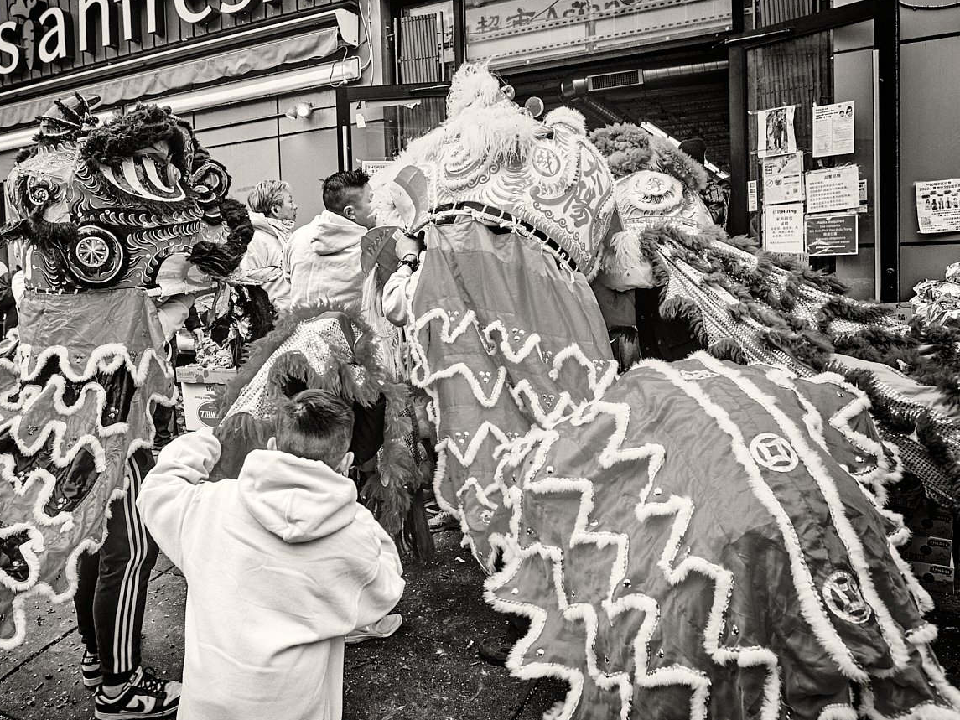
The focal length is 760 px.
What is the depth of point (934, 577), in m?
2.953
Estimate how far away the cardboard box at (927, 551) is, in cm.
291.2
